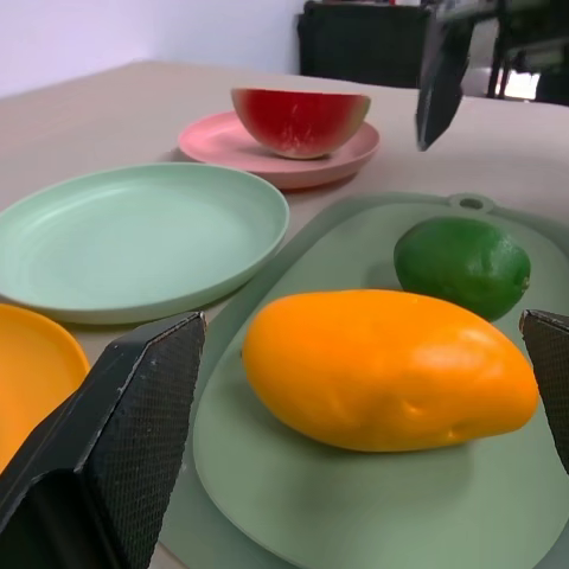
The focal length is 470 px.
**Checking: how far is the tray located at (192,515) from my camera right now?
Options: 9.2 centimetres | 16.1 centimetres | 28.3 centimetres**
16.1 centimetres

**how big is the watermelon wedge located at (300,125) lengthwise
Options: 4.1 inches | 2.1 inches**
4.1 inches

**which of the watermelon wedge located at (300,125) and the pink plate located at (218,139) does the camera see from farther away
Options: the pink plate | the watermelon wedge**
the pink plate

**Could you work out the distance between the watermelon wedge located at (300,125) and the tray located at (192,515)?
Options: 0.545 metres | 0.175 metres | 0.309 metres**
0.309 metres

